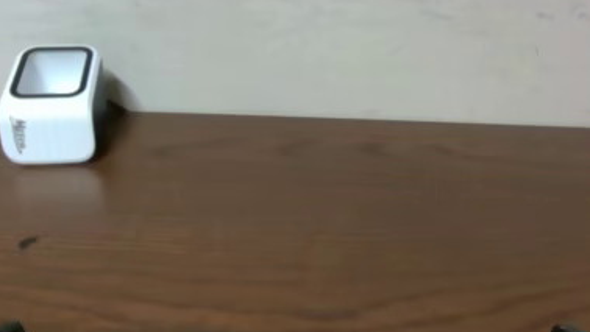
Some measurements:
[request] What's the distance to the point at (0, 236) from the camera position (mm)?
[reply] The depth is 390 millimeters.
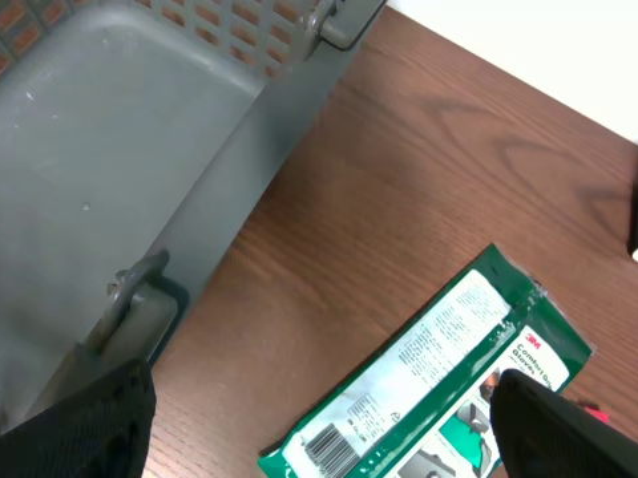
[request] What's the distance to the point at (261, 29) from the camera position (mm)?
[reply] The depth is 351 millimeters.
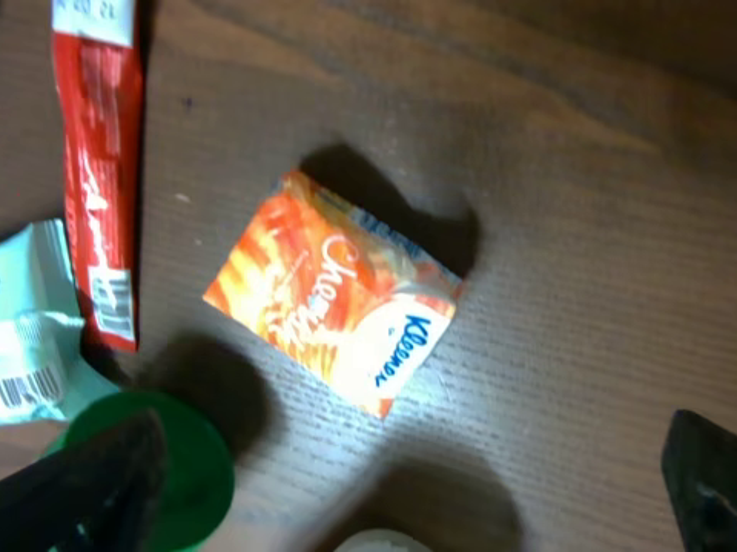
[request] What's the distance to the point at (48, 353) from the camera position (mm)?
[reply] The depth is 204 millimeters.
